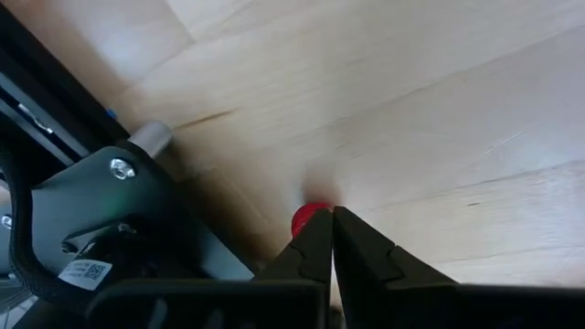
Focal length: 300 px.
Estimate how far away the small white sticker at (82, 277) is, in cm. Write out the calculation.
True size ≈ 1.2 cm
Opposite edges: (79, 287), (89, 259)
Apparent size = √((89 - 79)² + (287 - 259)²) = 30 px
Depth = focal length · true size / apparent size = 300 · 1.2 / 30 = 12.0 cm
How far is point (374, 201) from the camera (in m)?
0.134
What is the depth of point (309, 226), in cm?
8.5
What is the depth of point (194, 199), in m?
0.157
